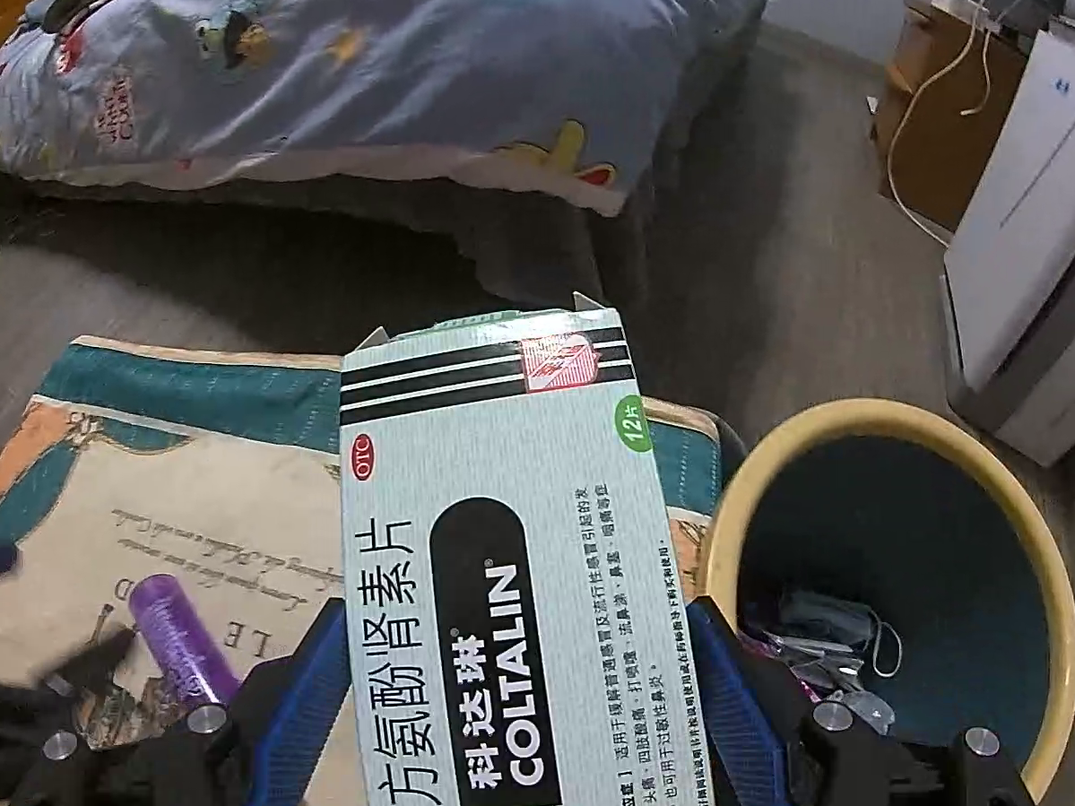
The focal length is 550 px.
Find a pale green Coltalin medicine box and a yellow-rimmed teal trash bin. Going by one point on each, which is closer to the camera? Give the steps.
Pale green Coltalin medicine box: at (519, 603), depth: about 10.3 cm
Yellow-rimmed teal trash bin: at (743, 514), depth: about 23.1 cm
Compare the depths: 10.3 < 23.1
Closer to the camera: pale green Coltalin medicine box
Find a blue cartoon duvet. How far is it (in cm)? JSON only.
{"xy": [349, 39], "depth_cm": 34.1}
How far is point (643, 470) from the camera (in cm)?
11.2
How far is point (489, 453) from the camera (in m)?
0.116
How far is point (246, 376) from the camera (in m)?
0.308
